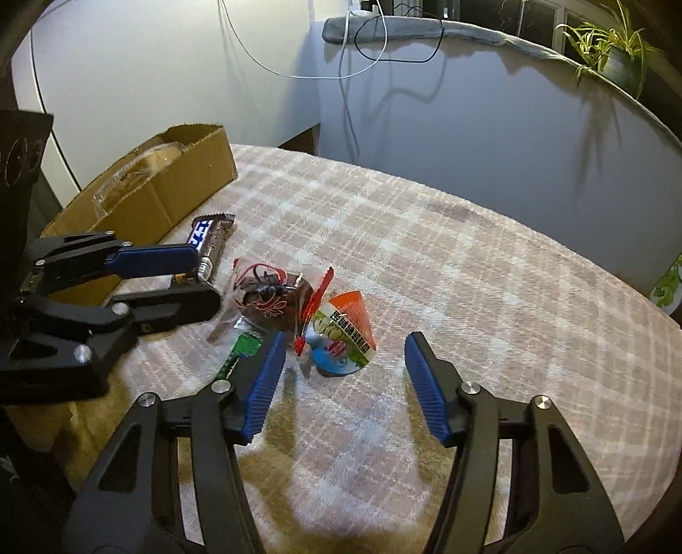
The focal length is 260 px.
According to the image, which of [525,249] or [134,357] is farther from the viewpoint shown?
[525,249]

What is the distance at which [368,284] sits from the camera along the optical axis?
0.554 feet

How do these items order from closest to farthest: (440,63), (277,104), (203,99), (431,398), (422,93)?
(431,398), (203,99), (440,63), (422,93), (277,104)

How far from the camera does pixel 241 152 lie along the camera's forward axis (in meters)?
0.305

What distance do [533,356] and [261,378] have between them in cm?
15.4

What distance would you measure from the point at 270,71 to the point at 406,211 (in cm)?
50.6

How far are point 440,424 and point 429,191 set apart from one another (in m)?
0.211

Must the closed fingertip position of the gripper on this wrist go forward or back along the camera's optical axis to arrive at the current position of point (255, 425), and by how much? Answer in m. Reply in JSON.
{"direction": "back", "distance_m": 0.061}

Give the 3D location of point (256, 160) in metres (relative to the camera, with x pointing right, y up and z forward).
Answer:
(-0.102, 0.130, 0.285)

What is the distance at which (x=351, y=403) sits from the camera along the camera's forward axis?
0.123 m

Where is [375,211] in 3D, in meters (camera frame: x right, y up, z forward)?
(0.028, 0.048, 0.213)

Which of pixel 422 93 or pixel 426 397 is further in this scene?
pixel 422 93

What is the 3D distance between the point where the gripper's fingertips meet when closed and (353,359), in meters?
0.012

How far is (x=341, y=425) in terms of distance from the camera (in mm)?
116

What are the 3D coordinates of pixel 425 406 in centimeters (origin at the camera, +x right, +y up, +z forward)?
(3.0, -5.0, 8.3)

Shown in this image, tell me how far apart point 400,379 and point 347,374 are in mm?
29

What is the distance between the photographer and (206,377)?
0.131 meters

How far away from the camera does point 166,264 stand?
128 millimetres

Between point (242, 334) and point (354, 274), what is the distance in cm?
8.1

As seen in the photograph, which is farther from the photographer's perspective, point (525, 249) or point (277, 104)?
point (277, 104)

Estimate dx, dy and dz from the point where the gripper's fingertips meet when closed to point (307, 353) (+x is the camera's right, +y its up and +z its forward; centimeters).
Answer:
(-2.0, -1.1, 1.2)

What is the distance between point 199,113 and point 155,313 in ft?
1.517

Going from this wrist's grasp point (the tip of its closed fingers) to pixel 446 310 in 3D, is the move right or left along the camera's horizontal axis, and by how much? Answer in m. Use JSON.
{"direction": "right", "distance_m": 0.064}

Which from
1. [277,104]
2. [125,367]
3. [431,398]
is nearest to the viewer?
[431,398]

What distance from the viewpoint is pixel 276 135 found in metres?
0.573

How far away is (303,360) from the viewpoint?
139 mm

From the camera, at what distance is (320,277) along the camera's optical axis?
0.174 m
